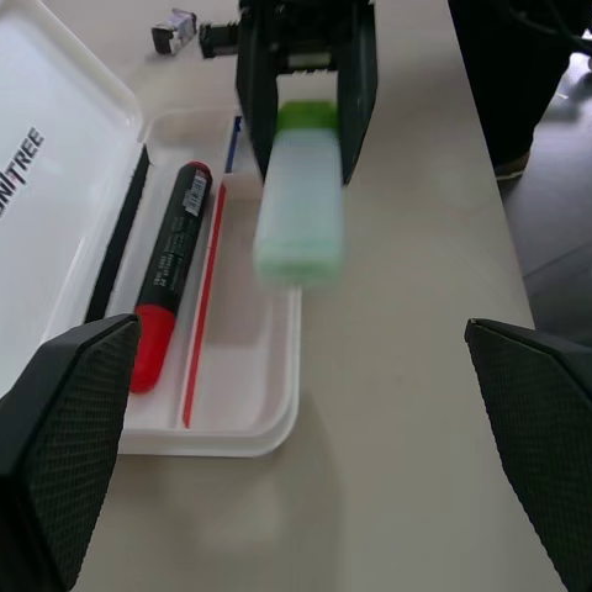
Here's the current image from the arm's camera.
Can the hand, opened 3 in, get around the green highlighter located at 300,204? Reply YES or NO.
YES

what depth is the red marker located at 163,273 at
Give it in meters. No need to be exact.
0.20 m

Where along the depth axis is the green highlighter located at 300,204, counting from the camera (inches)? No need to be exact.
6 in

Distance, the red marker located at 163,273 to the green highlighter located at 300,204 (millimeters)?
73 mm

